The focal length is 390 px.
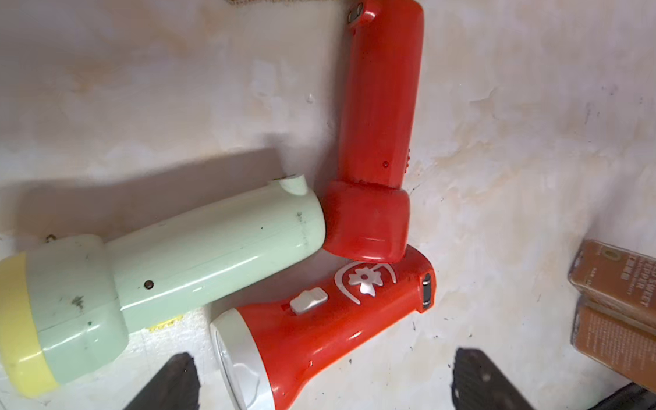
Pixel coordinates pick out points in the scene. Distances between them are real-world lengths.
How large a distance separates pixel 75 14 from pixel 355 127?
124mm

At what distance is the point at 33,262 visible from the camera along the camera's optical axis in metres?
0.128

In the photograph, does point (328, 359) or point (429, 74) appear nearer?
point (328, 359)

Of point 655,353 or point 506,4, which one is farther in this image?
point 655,353

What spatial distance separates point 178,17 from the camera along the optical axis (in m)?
0.158

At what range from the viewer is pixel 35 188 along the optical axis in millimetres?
148

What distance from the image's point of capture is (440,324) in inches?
11.20

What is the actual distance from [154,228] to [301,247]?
6.0 centimetres

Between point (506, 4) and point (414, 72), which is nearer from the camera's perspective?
point (414, 72)

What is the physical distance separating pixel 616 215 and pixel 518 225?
0.150m

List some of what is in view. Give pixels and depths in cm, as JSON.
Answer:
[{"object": "all-red flashlight", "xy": [380, 107], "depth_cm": 18.4}, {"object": "white-headed red flashlight", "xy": [321, 330], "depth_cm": 18.6}, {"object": "pale green flashlight", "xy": [193, 263], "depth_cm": 15.0}]

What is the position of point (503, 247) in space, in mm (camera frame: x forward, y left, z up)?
(304, -133, -28)

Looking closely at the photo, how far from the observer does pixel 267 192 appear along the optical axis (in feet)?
0.560

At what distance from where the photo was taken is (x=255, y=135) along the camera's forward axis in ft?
0.614

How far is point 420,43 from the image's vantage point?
0.188m

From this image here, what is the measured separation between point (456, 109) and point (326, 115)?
97 mm

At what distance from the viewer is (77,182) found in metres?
0.154

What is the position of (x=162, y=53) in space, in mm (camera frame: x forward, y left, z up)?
(158, 70, 61)
